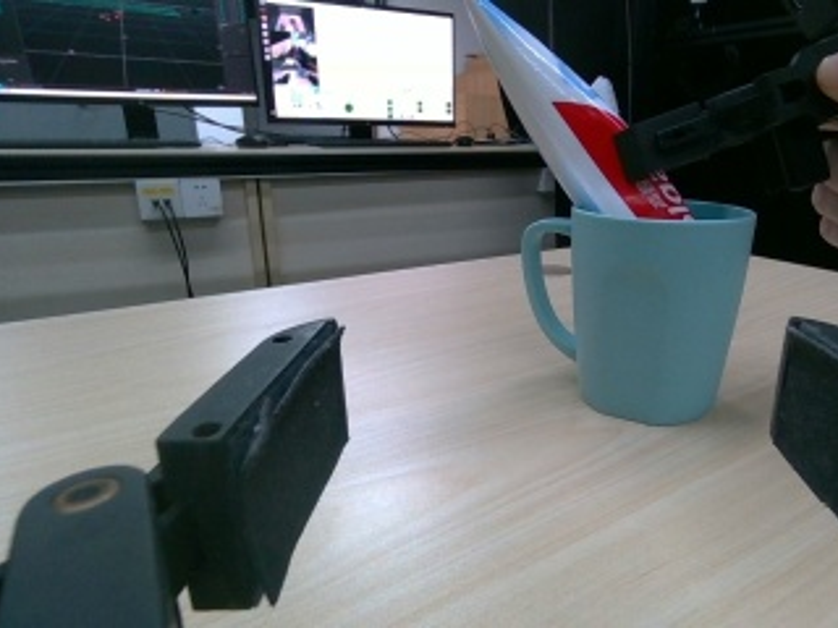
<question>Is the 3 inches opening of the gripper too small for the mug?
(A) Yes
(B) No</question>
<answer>A</answer>
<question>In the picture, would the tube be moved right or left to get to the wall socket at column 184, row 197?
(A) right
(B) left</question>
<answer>B</answer>
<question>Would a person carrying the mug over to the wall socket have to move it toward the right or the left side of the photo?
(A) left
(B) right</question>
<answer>A</answer>
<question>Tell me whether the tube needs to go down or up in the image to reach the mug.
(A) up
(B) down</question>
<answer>B</answer>
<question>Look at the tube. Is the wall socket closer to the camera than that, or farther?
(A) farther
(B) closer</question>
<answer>A</answer>
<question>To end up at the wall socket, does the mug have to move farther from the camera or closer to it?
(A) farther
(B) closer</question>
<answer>A</answer>
